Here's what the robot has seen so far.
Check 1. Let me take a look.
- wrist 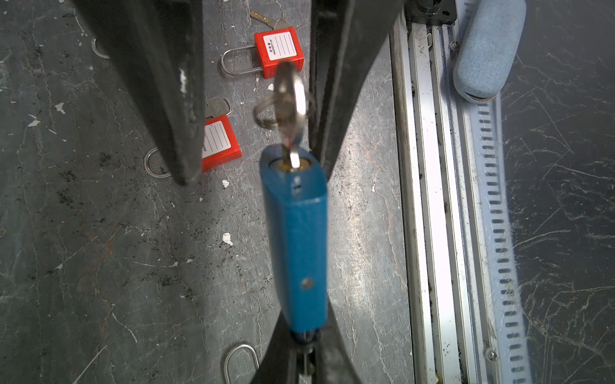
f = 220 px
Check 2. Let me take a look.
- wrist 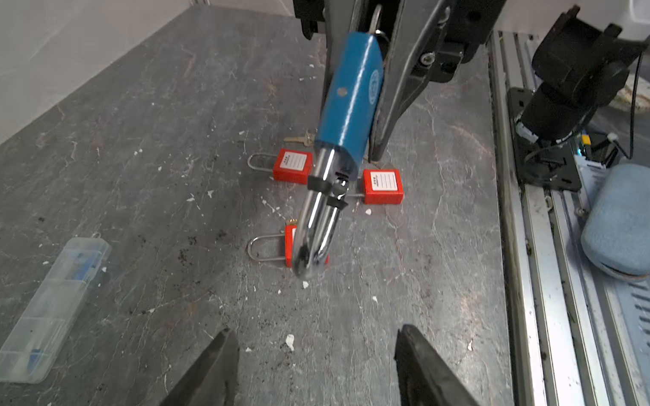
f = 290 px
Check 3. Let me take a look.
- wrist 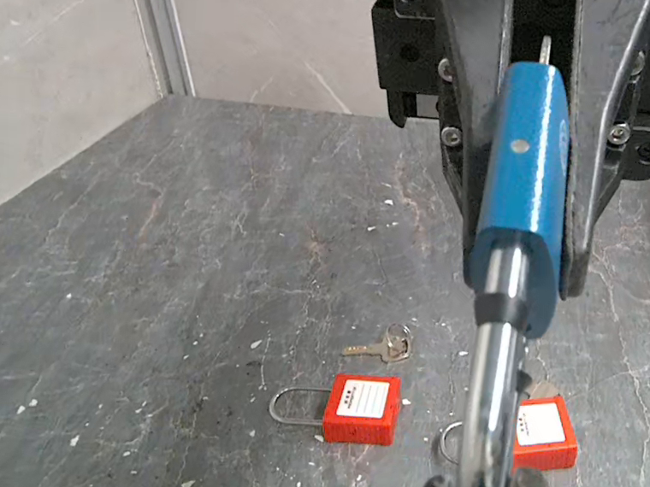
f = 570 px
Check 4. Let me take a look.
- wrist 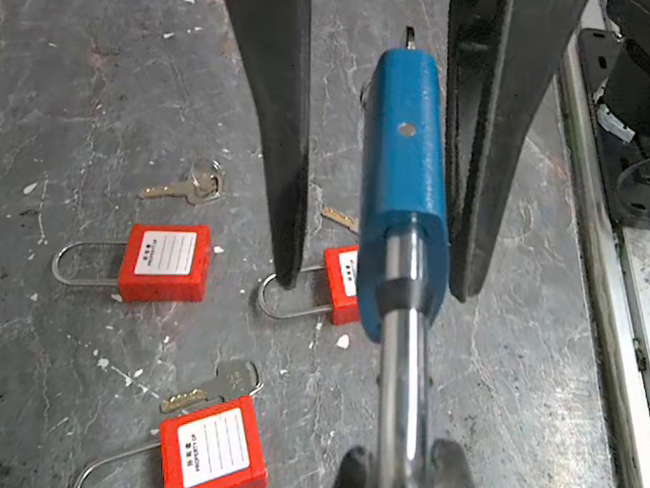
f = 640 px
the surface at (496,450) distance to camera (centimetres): 36
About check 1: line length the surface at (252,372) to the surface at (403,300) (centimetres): 17
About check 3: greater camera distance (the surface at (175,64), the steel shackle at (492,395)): surface at (175,64)
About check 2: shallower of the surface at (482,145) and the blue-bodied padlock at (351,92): blue-bodied padlock at (351,92)
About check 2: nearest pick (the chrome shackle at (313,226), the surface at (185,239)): chrome shackle at (313,226)
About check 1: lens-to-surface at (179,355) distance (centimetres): 19
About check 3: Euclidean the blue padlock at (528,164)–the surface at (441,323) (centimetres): 40
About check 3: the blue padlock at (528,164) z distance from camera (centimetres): 9
